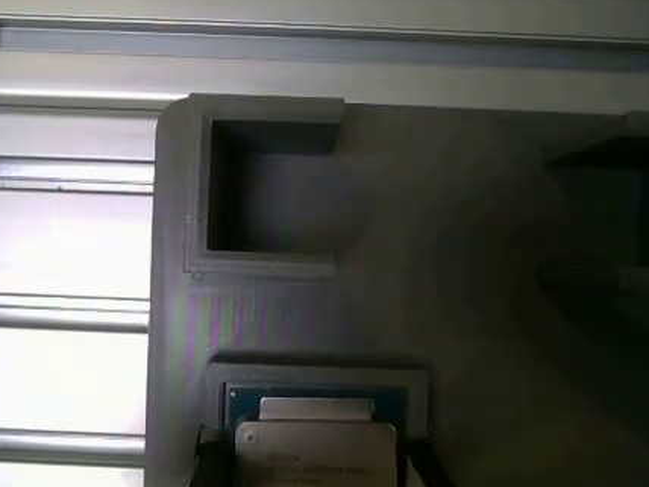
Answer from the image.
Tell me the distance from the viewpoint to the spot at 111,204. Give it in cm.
16.7 centimetres.

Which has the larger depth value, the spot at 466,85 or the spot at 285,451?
The spot at 466,85.

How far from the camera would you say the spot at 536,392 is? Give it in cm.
17.0 centimetres.

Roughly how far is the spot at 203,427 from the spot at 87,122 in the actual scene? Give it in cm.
9.2 centimetres.

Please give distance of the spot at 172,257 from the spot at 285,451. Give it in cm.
6.0 centimetres.

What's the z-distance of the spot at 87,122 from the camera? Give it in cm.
16.8 centimetres.

